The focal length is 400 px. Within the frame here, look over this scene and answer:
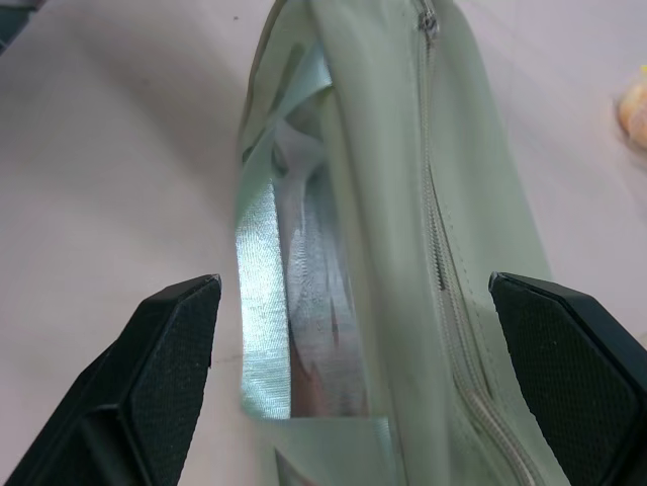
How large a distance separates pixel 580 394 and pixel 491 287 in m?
0.03

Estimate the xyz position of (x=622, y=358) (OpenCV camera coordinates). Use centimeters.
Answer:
(4.9, 1.8, 6.2)

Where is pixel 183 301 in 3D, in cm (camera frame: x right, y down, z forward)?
(-2.6, 1.2, 7.9)

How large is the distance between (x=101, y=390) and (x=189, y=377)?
2.2cm

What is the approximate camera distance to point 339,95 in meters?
0.11

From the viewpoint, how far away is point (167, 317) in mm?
72

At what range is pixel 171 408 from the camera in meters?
0.07

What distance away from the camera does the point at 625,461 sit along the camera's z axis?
6.1cm

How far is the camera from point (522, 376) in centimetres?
8.8

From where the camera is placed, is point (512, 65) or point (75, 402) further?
point (512, 65)

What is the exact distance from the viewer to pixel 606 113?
45.0 centimetres

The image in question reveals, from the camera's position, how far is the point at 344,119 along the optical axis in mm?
107

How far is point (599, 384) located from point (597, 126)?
0.48m

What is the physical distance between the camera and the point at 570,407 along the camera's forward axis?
0.07 metres

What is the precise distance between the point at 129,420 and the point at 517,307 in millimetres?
82

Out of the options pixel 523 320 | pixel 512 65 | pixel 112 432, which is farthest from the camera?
pixel 512 65

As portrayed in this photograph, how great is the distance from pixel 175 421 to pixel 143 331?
0.02 meters

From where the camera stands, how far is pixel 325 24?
0.347ft

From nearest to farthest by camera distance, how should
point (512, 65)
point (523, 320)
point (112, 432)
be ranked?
point (112, 432), point (523, 320), point (512, 65)

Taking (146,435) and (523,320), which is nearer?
(146,435)

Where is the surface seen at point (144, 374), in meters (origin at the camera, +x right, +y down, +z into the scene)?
(-0.027, 0.021, 0.062)
